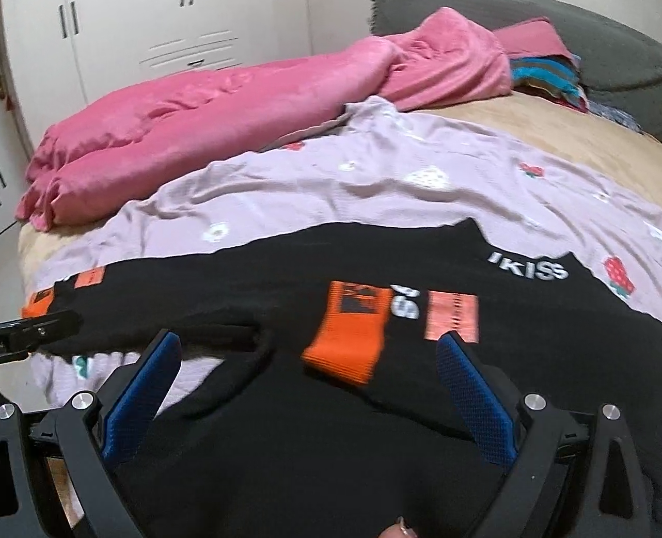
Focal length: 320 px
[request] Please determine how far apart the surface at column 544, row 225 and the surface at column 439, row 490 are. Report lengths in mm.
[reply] 333 mm
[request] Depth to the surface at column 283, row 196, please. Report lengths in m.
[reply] 0.400 m
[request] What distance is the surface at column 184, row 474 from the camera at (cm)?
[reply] 14.5 cm
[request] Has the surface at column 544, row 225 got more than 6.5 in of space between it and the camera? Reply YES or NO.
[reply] YES
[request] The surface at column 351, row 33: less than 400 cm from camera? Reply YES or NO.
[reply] YES
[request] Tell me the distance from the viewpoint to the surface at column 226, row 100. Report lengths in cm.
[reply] 56.7 cm
